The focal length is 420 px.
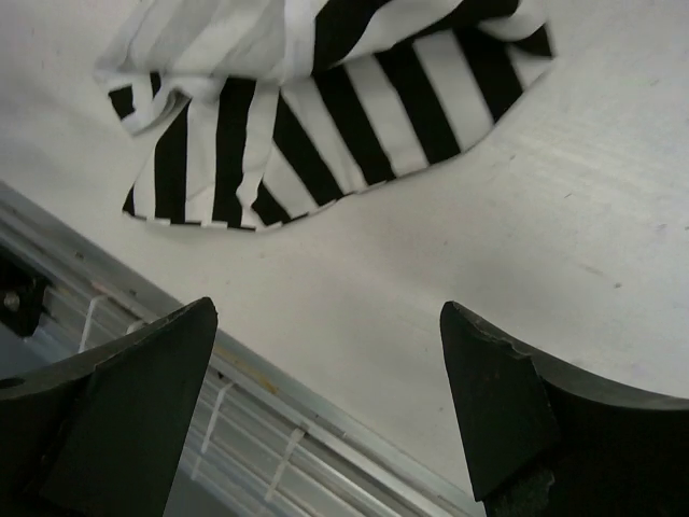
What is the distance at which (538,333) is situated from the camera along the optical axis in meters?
0.232

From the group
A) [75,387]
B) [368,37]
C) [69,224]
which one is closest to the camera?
[75,387]

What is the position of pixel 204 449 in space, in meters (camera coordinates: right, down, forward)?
(-0.116, 0.152, 0.345)

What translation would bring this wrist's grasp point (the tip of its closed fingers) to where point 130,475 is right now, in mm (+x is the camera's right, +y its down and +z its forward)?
(-41, 30, -57)

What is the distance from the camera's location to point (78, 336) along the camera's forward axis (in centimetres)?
38.7

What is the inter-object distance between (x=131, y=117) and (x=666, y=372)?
1.259ft

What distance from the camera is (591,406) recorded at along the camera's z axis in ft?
0.201

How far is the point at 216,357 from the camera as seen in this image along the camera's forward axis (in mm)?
323

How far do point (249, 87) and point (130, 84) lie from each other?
12.8cm

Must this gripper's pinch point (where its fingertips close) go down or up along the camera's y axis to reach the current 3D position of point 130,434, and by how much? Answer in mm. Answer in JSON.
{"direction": "down", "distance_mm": 21}

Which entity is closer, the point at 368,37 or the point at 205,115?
the point at 368,37

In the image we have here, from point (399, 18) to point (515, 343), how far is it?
0.484ft

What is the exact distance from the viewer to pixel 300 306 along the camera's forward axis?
11.36 inches

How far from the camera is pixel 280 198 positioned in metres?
0.265

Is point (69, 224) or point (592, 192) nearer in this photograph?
point (592, 192)

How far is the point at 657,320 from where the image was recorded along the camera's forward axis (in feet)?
0.690

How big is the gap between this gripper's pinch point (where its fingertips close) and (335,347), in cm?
13.9

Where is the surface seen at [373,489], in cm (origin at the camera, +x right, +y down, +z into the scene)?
(1.9, 15.5, 28.9)

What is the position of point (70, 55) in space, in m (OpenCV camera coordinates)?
(-0.223, -0.170, 0.339)

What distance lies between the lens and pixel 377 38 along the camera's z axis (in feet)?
0.612

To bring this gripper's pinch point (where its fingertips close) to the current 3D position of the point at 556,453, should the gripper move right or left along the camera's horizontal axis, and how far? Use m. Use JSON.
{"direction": "right", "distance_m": 0.042}

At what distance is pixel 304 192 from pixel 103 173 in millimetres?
192

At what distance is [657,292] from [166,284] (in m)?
0.323

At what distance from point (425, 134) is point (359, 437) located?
0.202m

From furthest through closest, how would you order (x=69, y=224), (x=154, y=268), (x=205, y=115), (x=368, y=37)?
(x=69, y=224) > (x=154, y=268) > (x=205, y=115) > (x=368, y=37)

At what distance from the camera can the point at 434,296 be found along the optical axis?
9.93 inches

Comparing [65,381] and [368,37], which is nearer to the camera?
[65,381]
